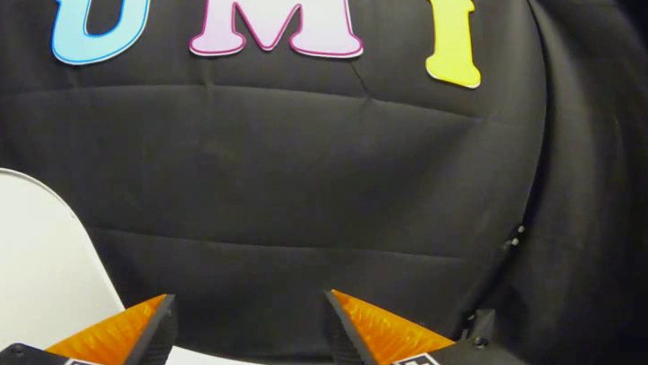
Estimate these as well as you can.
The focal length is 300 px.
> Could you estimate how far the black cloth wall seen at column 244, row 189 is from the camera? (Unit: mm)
The camera is 609 mm from the black cloth wall seen at column 244, row 189.
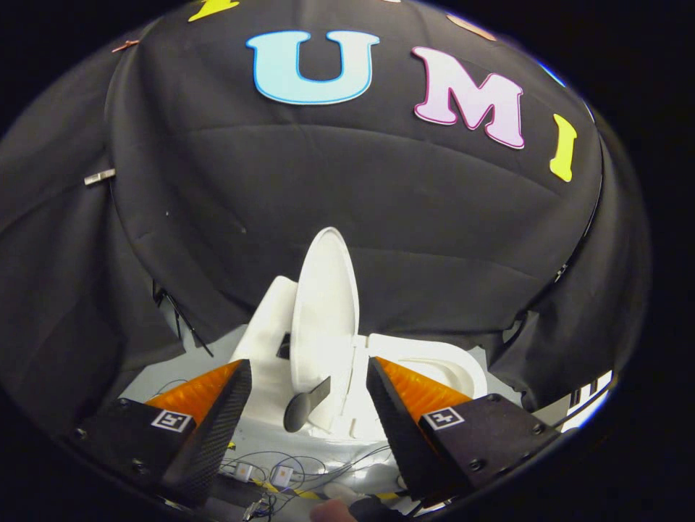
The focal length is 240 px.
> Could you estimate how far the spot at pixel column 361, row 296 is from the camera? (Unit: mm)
The camera is 876 mm from the spot at pixel column 361, row 296.
